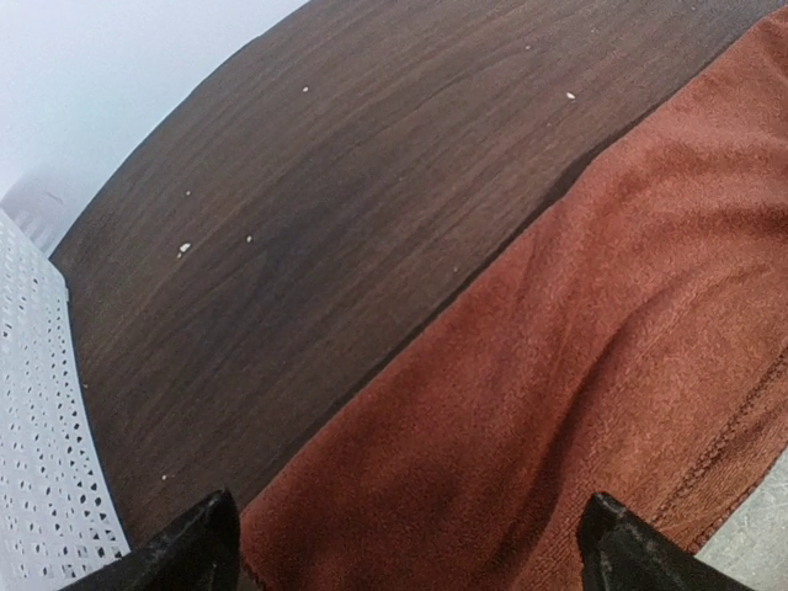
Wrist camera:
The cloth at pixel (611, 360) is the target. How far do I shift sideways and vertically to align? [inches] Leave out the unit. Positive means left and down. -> [-3.0, -0.4]
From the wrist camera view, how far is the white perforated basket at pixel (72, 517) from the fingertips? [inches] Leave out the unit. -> 7.2
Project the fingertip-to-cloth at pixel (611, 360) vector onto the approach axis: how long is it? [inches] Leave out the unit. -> 2.3
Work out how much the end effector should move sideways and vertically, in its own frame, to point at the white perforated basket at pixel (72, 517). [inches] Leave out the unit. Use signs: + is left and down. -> [6.6, 2.7]
